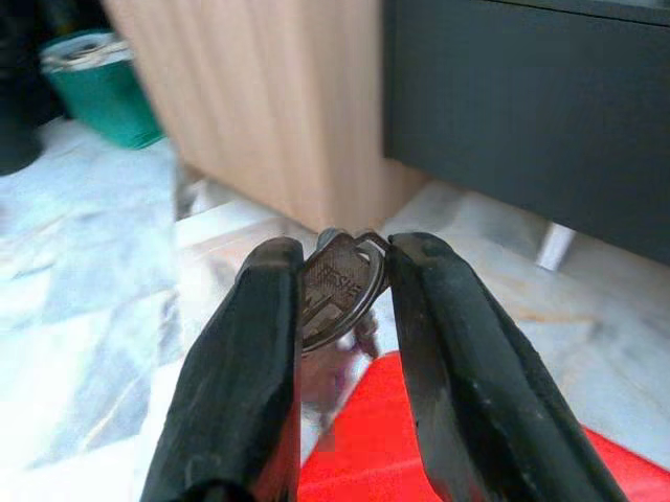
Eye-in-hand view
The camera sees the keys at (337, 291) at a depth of 10.4cm.
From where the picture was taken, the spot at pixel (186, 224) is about 109.9cm away.
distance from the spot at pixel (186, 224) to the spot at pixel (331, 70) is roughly 62.5cm
